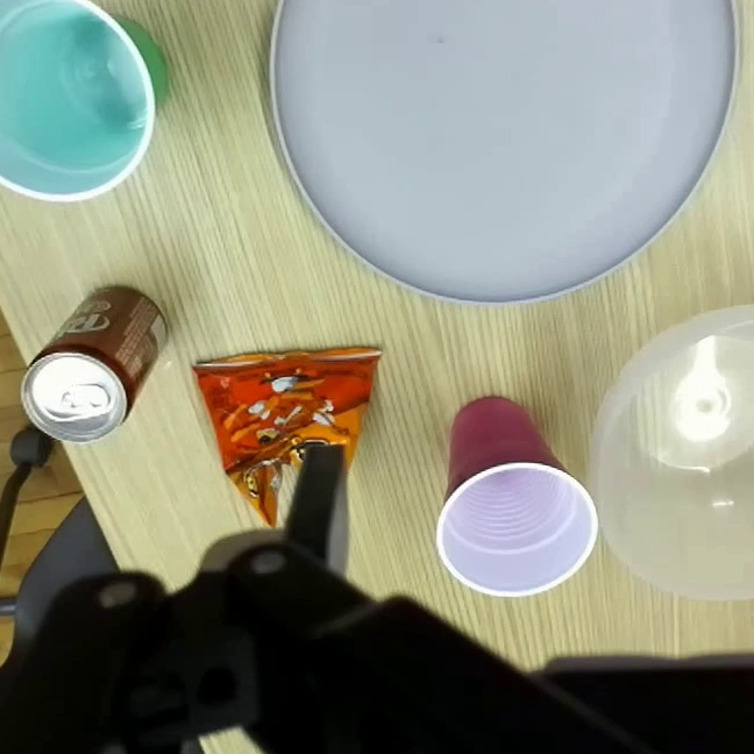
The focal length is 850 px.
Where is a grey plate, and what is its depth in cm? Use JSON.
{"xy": [502, 121], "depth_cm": 50.2}
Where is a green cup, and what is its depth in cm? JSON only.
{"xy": [48, 98], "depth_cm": 45.1}
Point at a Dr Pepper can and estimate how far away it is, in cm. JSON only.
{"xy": [112, 335], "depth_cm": 46.9}
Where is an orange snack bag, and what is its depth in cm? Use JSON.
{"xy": [292, 404], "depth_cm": 53.6}
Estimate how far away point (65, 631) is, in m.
0.099
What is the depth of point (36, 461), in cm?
135.4
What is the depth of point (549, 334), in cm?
56.6
